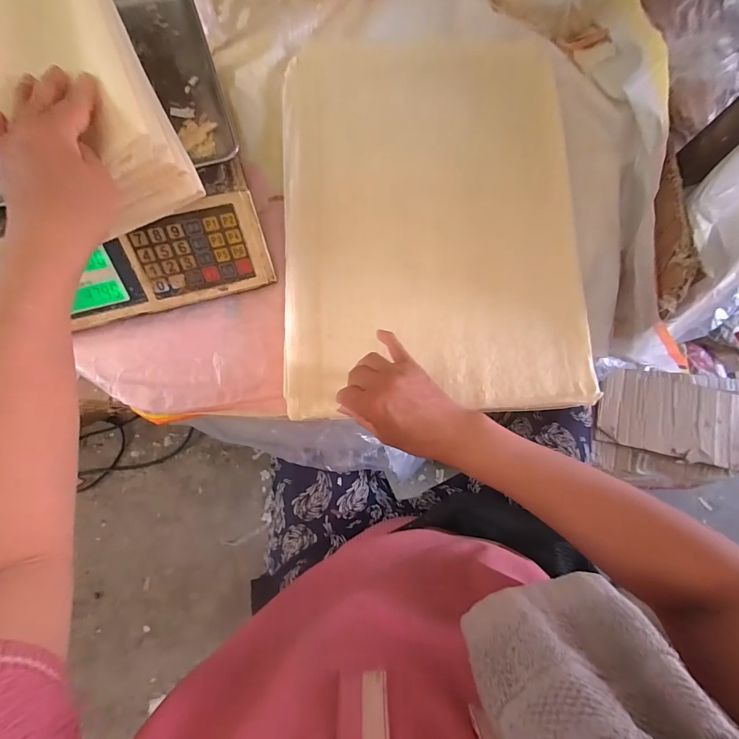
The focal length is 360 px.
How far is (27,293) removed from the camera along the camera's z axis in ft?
0.746

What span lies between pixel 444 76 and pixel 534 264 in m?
0.292

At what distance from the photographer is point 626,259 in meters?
0.483

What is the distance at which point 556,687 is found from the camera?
0.160m

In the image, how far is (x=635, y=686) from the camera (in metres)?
0.166

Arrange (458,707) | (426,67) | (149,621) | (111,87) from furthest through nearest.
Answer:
(149,621) > (426,67) > (111,87) > (458,707)

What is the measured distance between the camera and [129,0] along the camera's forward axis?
375 millimetres

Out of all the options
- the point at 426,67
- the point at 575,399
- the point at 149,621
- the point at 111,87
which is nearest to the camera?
the point at 111,87

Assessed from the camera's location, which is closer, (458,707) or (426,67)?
(458,707)

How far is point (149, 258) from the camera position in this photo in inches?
14.71

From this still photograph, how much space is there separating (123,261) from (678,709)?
50.6cm

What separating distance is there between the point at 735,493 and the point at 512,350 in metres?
1.105

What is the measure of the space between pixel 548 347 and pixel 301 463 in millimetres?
331

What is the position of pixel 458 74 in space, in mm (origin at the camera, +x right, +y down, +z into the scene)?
(121, -399, 489)

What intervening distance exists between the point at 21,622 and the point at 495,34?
2.558 ft

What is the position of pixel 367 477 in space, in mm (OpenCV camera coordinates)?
(-3, 150, 501)

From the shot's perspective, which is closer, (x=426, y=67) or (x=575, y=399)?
(x=575, y=399)

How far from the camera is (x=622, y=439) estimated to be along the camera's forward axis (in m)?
0.836

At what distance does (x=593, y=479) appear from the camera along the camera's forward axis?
27.0 centimetres

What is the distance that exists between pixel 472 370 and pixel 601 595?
24.0 centimetres

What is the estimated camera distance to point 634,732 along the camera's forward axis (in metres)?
0.136

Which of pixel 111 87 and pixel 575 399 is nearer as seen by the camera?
pixel 111 87

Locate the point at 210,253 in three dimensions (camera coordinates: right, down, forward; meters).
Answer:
(-0.170, -0.124, 0.386)
